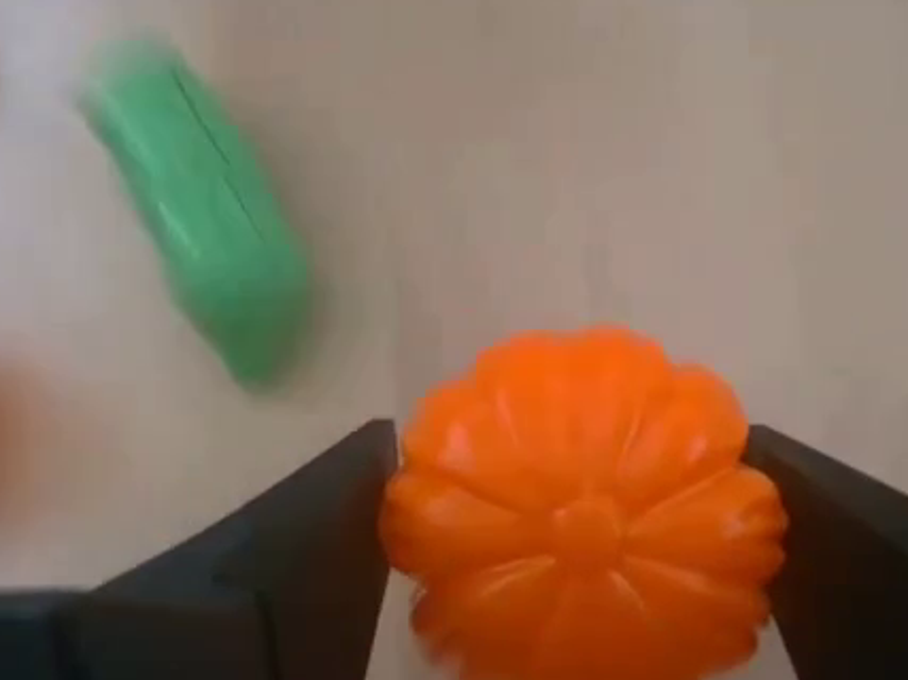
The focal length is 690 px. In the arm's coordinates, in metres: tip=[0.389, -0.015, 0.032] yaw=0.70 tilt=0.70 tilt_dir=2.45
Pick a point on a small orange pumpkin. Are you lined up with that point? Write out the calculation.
Small orange pumpkin: pixel (579, 519)
Where the gripper would land if lowered vertically: (574, 463)
Gap right in the picture: about 0.002 m
Gap up in the picture: about -0.011 m
Picture right, in the arm's axes = (cos(yaw), sin(yaw)) = (cos(0.70), sin(0.70)) = (0.765, 0.644)
Picture up, in the arm's axes = (-sin(yaw), cos(yaw)) = (-0.644, 0.765)
Move = gap right * picture right + gap up * picture up = 0.002 * (0.765, 0.644) + (-0.011) * (-0.644, 0.765) = (0.009, -0.007) m
New position = tip + move = (0.389, -0.015) + (0.009, -0.007) = (0.398, -0.022) m
Length of the move = sqrt(0.009^2 + (-0.007)^2) = 0.011 m
Lined up (within 0.02 m)? 0.011 < 0.02, so yes
